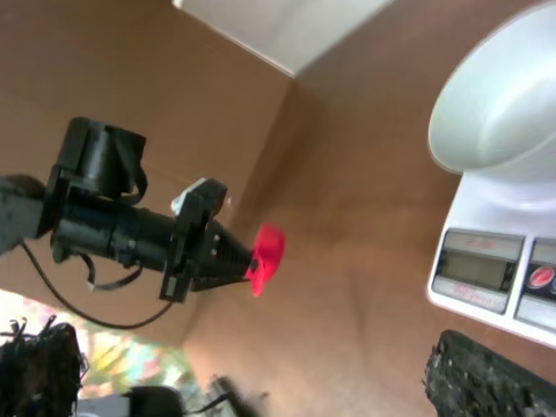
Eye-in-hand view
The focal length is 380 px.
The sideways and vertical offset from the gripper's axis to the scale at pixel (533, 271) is 0.176 meters right and 0.067 meters down.
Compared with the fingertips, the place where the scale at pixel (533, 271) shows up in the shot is higher.
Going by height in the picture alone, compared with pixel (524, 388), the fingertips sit higher.
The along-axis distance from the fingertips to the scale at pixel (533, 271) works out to 0.132 meters.
